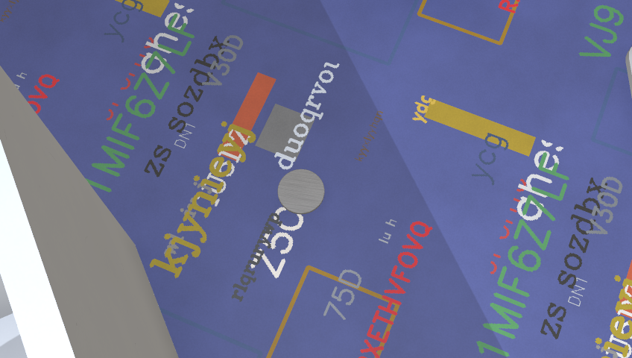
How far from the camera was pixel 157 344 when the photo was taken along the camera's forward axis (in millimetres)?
335

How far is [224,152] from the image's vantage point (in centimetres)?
43.3

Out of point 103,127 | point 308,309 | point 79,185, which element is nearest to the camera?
point 79,185

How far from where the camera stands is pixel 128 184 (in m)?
0.427

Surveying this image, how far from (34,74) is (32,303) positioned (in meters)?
0.293

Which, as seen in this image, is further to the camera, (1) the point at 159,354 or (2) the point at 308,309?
(2) the point at 308,309

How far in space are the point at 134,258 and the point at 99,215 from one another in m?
0.066

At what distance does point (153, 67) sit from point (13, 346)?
160 millimetres

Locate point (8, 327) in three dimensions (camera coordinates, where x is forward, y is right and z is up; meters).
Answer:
(0.399, -0.147, -0.071)

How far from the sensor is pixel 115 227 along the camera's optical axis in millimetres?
363

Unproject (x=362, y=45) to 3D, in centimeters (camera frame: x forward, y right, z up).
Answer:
(45.5, 2.5, 7.3)

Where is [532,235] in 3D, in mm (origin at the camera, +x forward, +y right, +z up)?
(417, 108, -28)

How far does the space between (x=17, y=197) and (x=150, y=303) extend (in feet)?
0.622

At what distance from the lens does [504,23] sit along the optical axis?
0.459 metres

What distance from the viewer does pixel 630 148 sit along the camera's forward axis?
433mm

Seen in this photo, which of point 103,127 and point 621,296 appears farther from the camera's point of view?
point 103,127

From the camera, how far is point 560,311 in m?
0.404

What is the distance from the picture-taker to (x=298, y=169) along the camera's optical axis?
1.403 ft

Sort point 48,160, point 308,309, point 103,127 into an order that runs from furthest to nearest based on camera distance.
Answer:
point 103,127 > point 308,309 > point 48,160

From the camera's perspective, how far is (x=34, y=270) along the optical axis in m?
0.186

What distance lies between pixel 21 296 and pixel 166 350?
7.15 inches

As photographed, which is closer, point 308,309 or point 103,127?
point 308,309
